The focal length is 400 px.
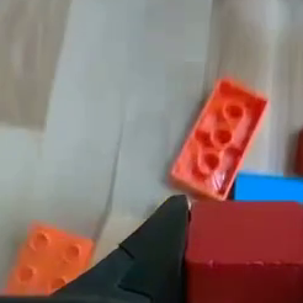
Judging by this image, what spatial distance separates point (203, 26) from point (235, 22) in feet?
0.07

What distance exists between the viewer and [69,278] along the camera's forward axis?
0.20m

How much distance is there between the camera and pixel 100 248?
0.21 metres

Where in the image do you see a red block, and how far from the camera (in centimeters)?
[254,275], 7.9 centimeters

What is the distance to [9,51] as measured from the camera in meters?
0.25

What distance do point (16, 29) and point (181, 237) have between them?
210 millimetres

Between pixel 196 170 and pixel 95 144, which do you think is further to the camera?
pixel 95 144

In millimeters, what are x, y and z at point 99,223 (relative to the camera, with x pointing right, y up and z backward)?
(-27, -39, -224)

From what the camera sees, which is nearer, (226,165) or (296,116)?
(226,165)

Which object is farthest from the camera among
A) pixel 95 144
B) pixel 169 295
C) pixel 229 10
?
pixel 229 10

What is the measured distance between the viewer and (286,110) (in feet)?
0.79

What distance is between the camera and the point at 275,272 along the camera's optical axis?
79mm

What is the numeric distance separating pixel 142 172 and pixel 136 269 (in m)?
0.16

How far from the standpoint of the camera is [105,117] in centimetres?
23.9

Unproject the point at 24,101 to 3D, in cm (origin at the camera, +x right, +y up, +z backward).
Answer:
(-7.1, 2.9, -24.1)

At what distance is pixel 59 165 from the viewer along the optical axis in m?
0.23

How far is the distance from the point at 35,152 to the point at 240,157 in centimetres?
11.4

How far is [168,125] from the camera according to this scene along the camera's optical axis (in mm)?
238
